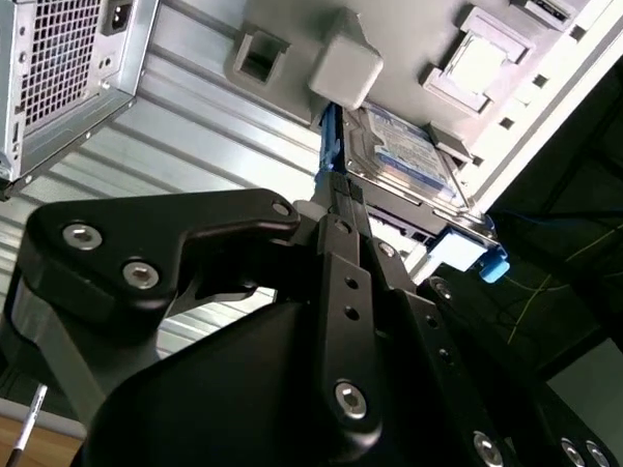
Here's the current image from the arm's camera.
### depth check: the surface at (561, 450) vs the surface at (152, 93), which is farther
the surface at (152, 93)

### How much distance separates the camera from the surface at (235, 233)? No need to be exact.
4 inches

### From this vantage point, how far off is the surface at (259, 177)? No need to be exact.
15 inches

